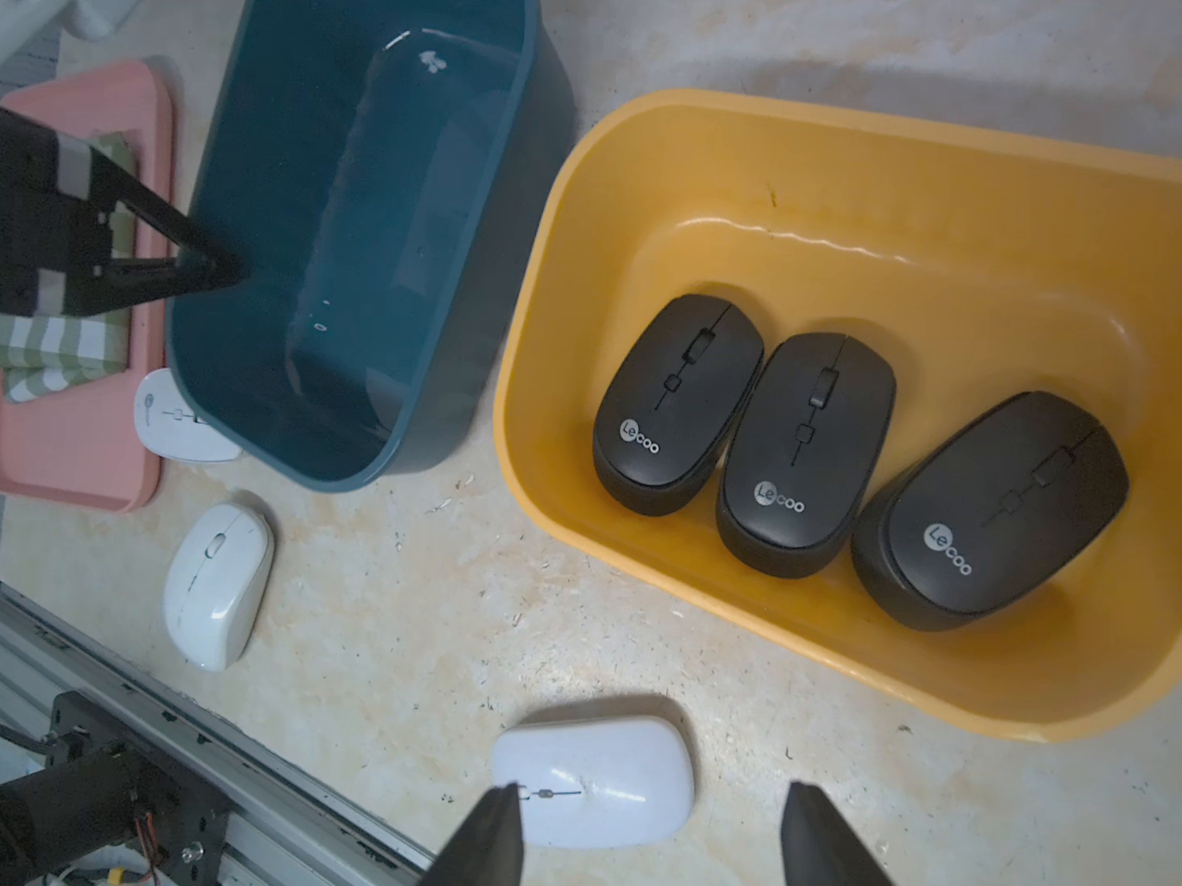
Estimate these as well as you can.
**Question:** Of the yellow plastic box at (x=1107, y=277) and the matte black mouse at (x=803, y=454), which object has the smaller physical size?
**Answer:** The matte black mouse

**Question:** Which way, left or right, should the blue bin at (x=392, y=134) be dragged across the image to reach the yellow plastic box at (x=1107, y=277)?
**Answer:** Right

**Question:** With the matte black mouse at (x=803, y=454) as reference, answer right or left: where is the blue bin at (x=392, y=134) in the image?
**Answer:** Left

